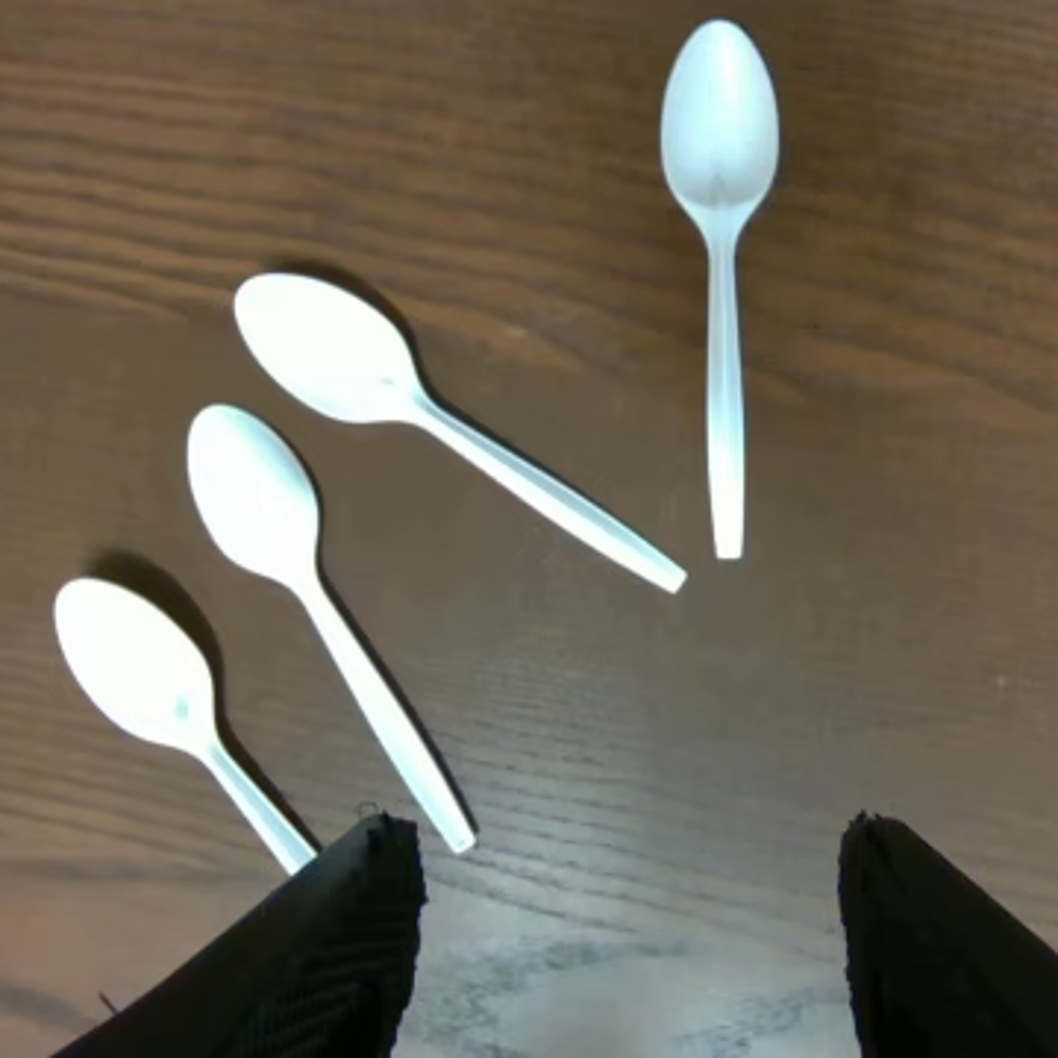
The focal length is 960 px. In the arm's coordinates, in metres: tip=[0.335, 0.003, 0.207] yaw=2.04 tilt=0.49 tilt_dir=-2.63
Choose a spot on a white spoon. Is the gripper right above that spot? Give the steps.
White spoon: pixel (718, 98)
Spot straight below the gripper: (629, 656)
Error right in the picture ≈ 0.026 m
Error up in the picture ≈ 0.177 m
Picture right, in the arm's axes = (cos(yaw), sin(yaw)) = (cos(2.04), sin(2.04)) = (-0.452, 0.892)
Picture up, in the arm's axes = (-sin(yaw), cos(yaw)) = (-0.892, -0.452)
Move = error right × picture right + error up × picture up = 0.026 × (-0.452, 0.892) + 0.177 × (-0.892, -0.452) = (-0.170, -0.057) m
Goal = tip + move = (0.335, 0.003) + (-0.170, -0.057) = (0.165, -0.054) m
Distance to move = √((-0.170)² + (-0.057)²) = 0.179 m
Lined up (within 0.02 m)? 0.179 ≥ 0.02, so no
